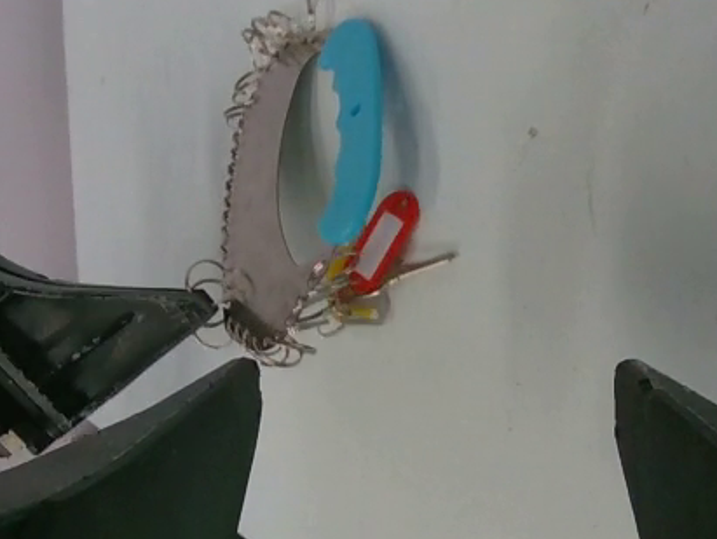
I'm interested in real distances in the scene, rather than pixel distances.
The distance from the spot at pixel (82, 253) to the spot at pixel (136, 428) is 25 in.
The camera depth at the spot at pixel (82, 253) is 28 in.
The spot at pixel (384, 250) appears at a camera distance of 12 in.
